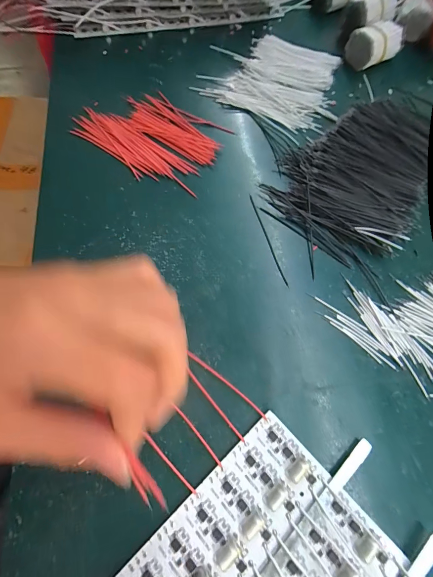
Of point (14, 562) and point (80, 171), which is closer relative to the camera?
point (14, 562)

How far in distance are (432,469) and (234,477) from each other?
116mm

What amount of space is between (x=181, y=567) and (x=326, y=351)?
0.461ft

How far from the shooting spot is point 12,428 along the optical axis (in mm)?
103

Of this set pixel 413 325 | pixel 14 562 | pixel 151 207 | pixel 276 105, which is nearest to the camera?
pixel 14 562

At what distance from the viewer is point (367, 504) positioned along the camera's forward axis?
16.2 centimetres

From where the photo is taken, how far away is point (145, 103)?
271 millimetres

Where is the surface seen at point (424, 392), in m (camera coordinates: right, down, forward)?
(0.132, 0.066, 0.186)

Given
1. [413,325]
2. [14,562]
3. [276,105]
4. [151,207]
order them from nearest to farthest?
[14,562]
[413,325]
[151,207]
[276,105]

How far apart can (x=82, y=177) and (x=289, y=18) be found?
32.1 centimetres

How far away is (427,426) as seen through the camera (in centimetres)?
17.9

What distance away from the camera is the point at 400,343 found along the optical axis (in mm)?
195

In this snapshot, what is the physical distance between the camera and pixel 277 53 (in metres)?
0.306

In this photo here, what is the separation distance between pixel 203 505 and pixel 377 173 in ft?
0.867

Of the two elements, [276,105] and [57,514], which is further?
[276,105]

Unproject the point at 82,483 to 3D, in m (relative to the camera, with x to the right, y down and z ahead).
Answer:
(-0.073, 0.106, 0.160)

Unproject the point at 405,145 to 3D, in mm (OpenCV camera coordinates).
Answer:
(157, -119, 246)

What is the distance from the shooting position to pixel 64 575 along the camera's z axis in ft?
0.477

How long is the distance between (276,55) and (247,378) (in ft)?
1.069

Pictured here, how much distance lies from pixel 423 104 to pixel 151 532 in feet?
1.355

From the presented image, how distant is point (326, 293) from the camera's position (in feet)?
0.689

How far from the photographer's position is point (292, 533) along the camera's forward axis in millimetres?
152

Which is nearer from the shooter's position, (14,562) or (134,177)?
(14,562)
